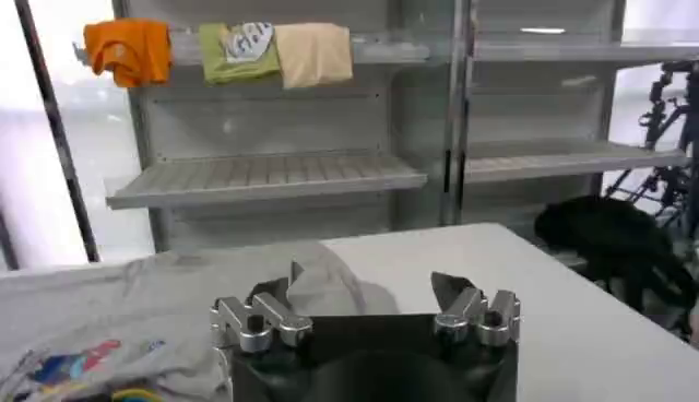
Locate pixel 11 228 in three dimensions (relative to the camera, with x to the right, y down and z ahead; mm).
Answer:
(-1447, 89, 1514)

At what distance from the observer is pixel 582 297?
0.385 metres

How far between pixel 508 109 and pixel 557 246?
0.581 meters

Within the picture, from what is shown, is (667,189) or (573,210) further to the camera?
(667,189)

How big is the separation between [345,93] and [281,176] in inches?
17.45

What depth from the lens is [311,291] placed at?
1.337ft

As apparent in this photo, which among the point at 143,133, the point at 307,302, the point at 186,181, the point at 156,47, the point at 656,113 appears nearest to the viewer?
the point at 307,302

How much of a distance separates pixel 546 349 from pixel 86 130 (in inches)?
67.41

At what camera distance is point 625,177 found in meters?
1.717

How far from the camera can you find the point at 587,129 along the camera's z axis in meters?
1.586

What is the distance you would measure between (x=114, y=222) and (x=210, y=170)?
0.415 m

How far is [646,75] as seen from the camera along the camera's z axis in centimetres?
157.2

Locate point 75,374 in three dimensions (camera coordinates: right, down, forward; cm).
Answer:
(-23.0, 13.7, 29.6)

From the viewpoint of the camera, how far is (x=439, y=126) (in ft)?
3.353

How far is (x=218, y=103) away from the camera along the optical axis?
4.182 feet

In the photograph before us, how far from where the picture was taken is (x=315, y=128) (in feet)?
4.472

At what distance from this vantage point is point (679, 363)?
0.972ft

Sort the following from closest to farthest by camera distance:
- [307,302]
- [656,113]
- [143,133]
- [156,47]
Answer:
[307,302] → [156,47] → [143,133] → [656,113]

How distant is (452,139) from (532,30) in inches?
32.05

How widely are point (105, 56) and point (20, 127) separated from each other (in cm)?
89.9

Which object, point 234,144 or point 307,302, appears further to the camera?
point 234,144

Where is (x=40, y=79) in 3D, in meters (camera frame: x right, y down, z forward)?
(-0.658, -0.270, 0.753)

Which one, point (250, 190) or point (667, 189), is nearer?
point (250, 190)
